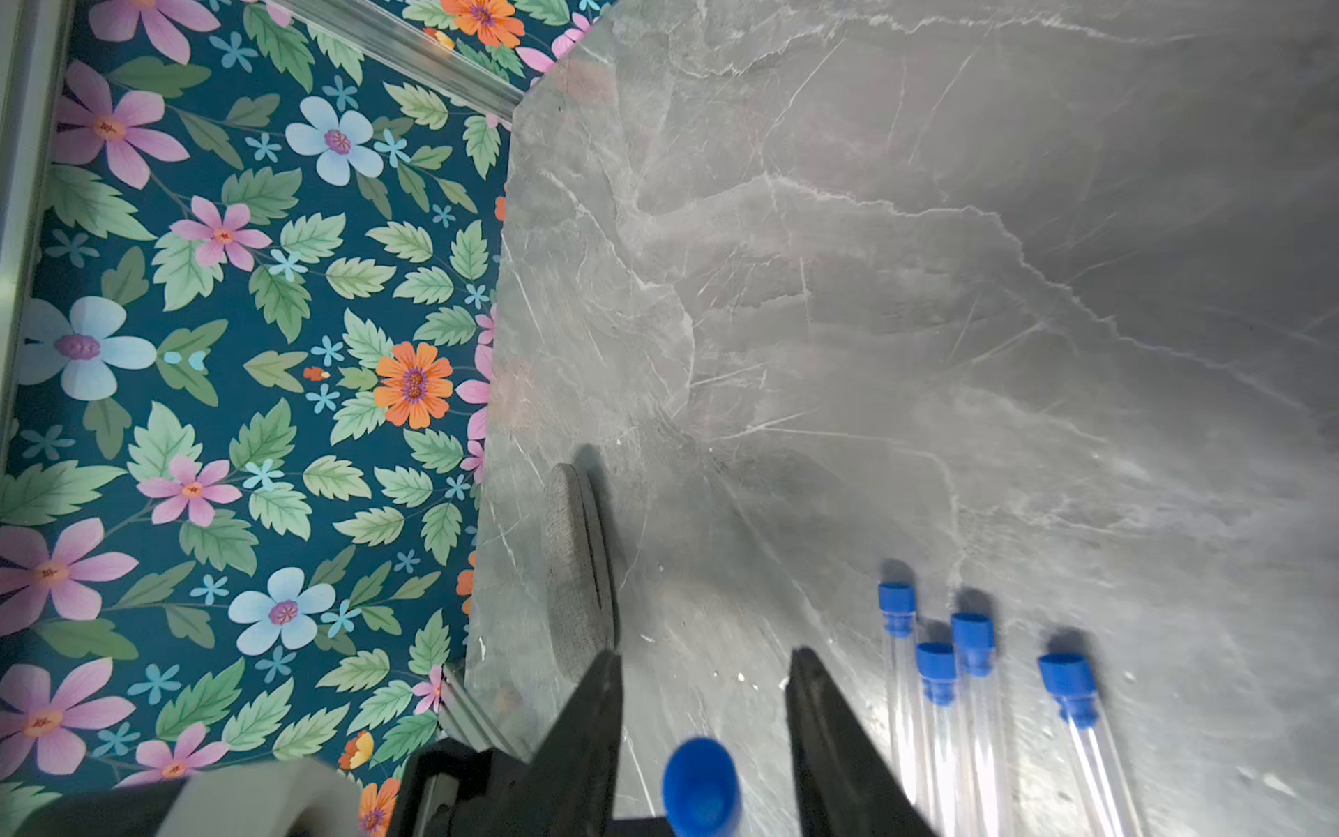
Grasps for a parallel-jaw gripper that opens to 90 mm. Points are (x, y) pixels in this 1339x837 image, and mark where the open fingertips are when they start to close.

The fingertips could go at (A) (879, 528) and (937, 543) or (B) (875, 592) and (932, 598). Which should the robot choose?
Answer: B

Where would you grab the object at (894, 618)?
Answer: [[875, 596], [932, 615]]

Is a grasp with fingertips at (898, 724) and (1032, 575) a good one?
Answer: Yes

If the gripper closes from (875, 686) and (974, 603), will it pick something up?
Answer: No

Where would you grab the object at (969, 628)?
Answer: [[897, 695], [1034, 608]]

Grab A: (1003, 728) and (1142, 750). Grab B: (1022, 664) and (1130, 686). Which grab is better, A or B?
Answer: B

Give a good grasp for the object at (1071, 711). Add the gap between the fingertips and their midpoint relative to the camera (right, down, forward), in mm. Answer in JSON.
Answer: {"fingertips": [[1019, 686], [1144, 701]], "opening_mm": 37, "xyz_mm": [143, 99, 173]}

